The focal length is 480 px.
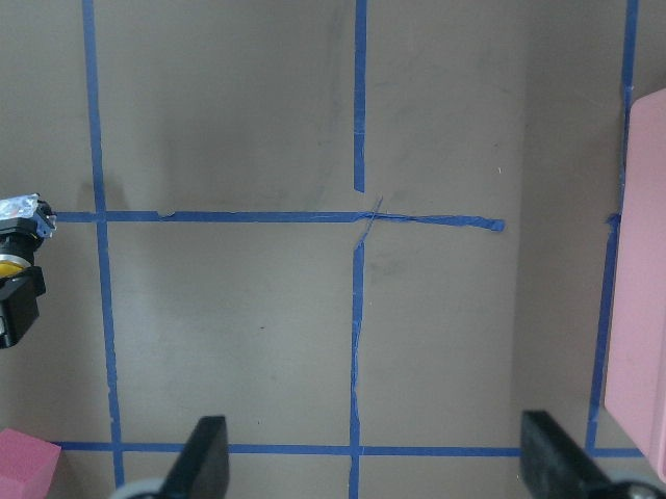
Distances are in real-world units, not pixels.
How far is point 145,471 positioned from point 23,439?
0.404 ft

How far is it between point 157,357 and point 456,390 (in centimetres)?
29.4

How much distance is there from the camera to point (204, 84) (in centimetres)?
43.0

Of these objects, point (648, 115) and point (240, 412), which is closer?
point (648, 115)

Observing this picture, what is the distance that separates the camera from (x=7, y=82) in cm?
43.3

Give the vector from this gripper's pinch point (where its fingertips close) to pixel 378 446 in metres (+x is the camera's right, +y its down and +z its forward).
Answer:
(0.032, 0.138, 0.323)

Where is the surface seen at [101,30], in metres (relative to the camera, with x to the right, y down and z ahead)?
(-0.205, -0.195, 0.424)

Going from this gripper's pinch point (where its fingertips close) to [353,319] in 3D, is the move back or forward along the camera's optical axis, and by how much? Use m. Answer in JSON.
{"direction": "forward", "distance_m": 0.302}

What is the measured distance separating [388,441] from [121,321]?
28.8cm

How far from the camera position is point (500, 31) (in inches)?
16.41

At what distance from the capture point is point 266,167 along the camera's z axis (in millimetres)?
441

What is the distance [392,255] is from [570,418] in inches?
9.47

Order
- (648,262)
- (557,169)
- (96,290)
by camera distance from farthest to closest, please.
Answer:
(96,290) > (557,169) > (648,262)

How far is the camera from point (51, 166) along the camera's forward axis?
1.458 feet

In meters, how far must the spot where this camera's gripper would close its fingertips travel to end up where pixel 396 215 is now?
0.302

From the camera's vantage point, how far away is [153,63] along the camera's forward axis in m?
0.428

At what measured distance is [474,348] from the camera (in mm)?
464

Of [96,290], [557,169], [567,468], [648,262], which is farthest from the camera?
[96,290]

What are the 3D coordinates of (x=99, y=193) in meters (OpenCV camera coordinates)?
(-0.218, -0.053, 0.448)

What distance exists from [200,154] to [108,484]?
0.354 meters

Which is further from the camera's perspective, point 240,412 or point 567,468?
point 240,412

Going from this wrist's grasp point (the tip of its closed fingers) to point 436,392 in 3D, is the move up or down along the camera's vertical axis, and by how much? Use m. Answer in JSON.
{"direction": "down", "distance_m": 0.081}

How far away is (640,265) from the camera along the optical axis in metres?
0.406

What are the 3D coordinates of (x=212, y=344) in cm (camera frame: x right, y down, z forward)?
(-11.8, 9.1, 47.0)

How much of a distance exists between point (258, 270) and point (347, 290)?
8.6 cm

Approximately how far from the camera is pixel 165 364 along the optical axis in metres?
0.474

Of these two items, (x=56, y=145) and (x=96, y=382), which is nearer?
(x=56, y=145)
